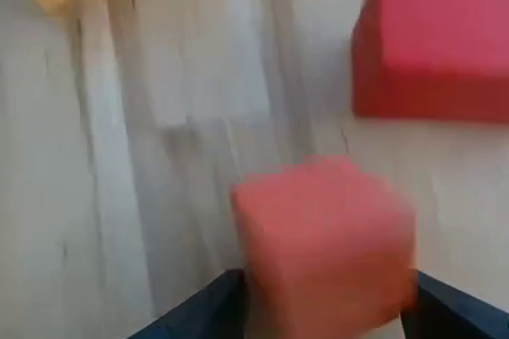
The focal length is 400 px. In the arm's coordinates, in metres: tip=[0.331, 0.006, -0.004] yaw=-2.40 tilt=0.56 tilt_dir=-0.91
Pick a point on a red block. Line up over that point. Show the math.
Red block: pixel (485, 60)
Spot straight below the gripper: (330, 285)
Gap right in the picture ≈ 0.035 m
Gap up in the picture ≈ 0.055 m
Picture right, in the arm's axes = (cos(yaw), sin(yaw)) = (cos(-2.40), sin(-2.40)) = (-0.737, -0.675)
Picture up, in the arm's axes = (-sin(yaw), cos(yaw)) = (0.675, -0.737)
Move = gap right · picture right + gap up · picture up = 0.035 · (-0.737, -0.675) + 0.055 · (0.675, -0.737) = (0.011, -0.064) m
New position = tip + move = (0.331, 0.006) + (0.011, -0.064) = (0.342, -0.058) m
Distance to move = √(0.011² + (-0.064)²) = 0.065 m
Lined up already (within 0.02 m)? 0.065 ≥ 0.02, so no
